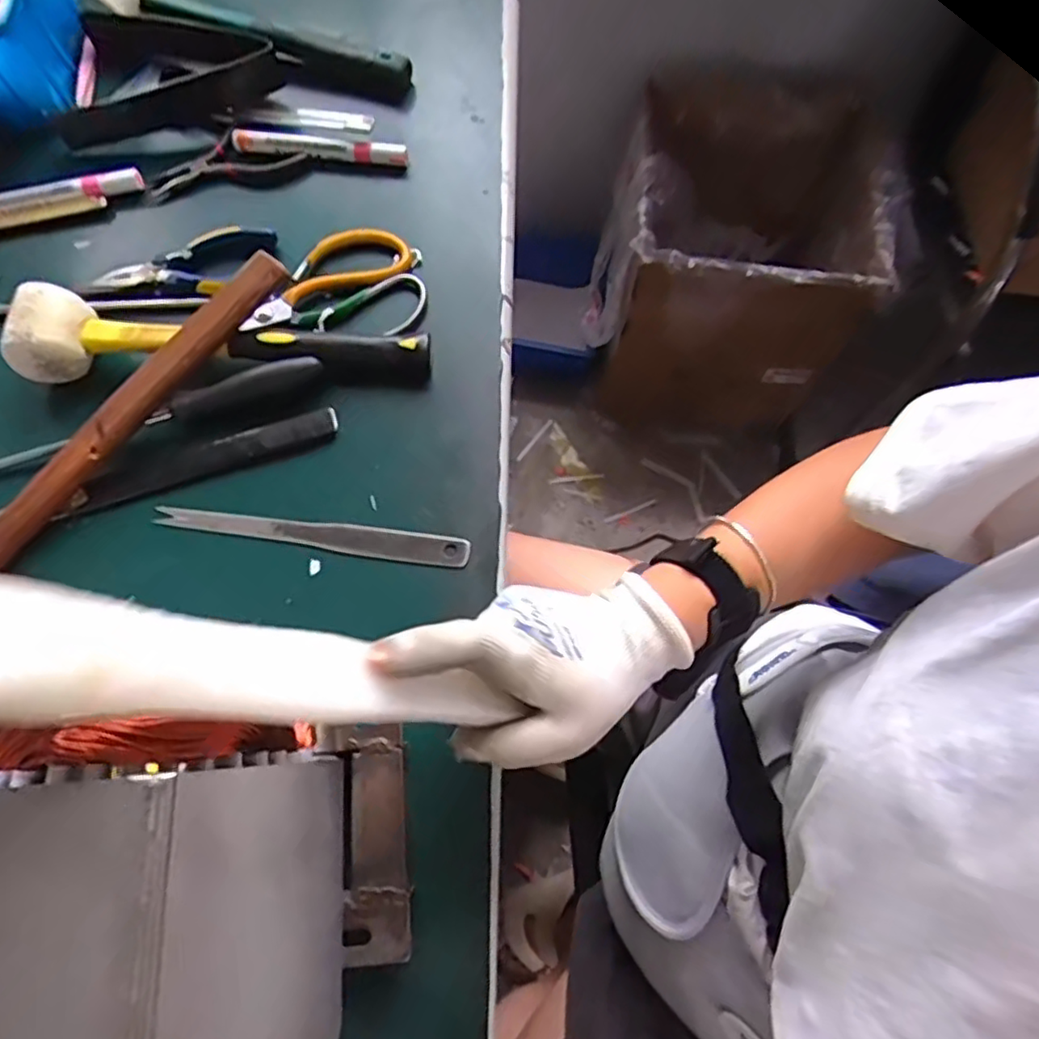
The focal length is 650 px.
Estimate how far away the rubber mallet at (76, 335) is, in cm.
44.8
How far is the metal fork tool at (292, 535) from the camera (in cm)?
42.5
